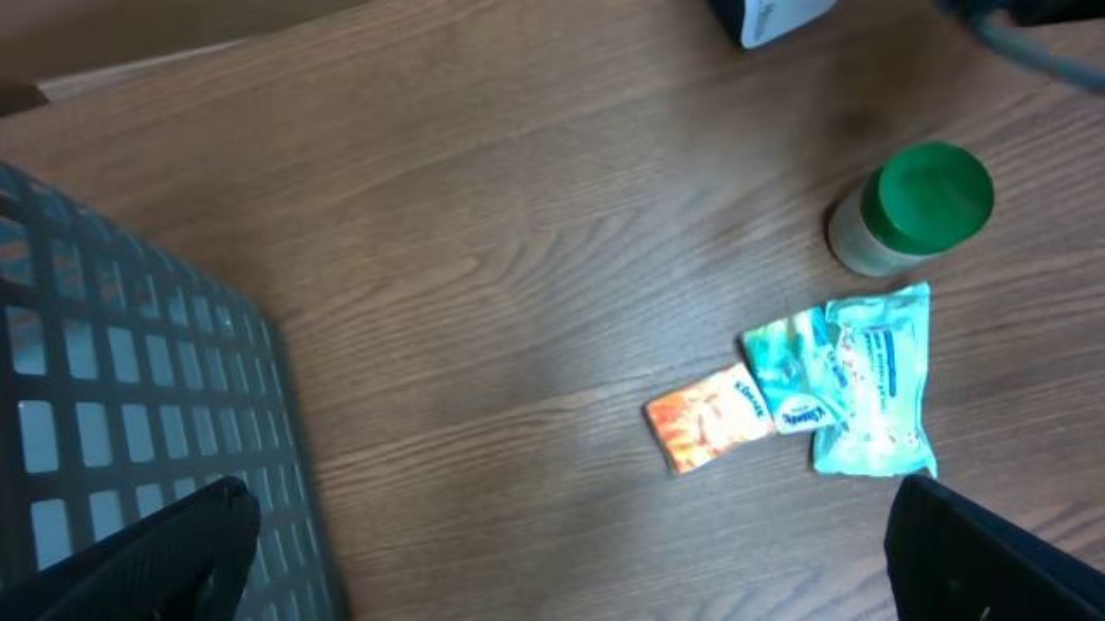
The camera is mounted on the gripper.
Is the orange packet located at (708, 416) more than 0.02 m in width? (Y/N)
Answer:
Y
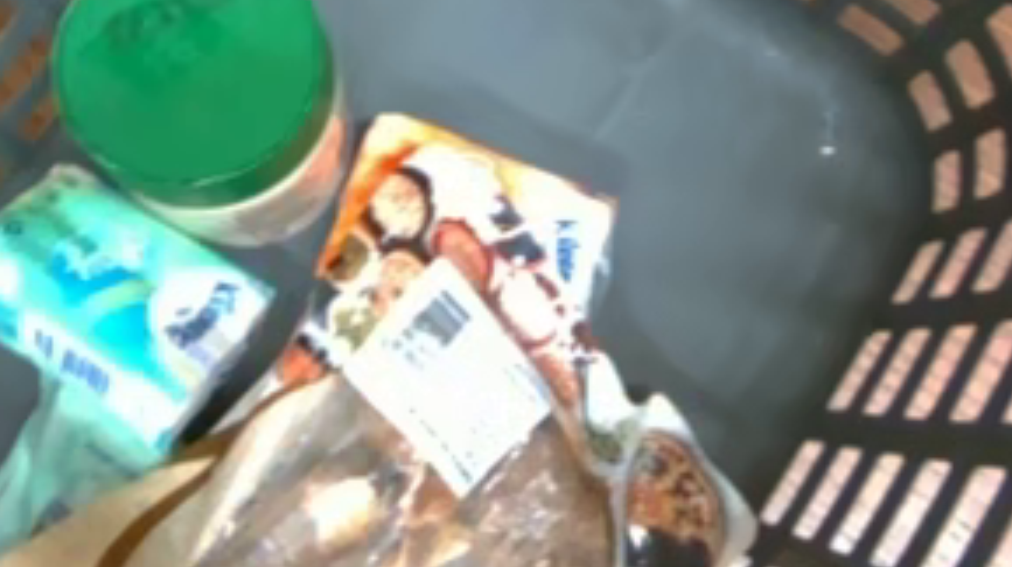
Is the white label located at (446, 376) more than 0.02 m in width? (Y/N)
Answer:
Y
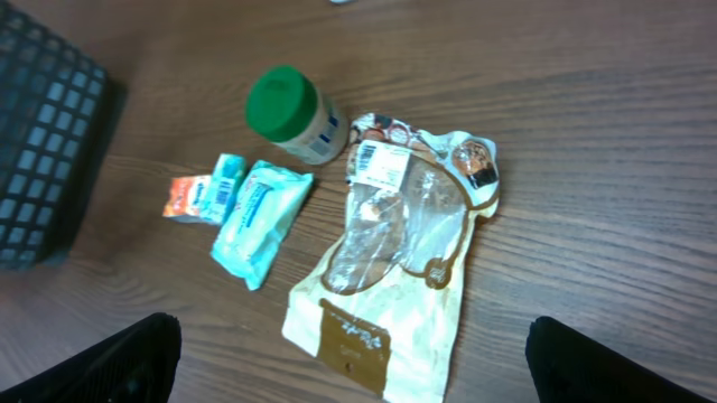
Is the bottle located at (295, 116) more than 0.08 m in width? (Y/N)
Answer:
N
